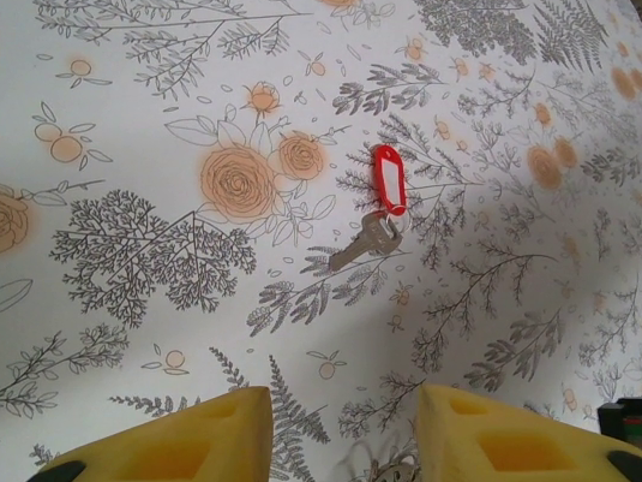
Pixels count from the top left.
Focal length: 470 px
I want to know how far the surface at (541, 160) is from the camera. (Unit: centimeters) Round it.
About 37 centimeters.
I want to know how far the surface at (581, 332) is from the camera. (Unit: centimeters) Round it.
About 33 centimeters.
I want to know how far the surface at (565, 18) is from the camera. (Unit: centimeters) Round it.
About 47 centimeters.
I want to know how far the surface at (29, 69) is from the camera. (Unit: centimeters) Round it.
About 21 centimeters.
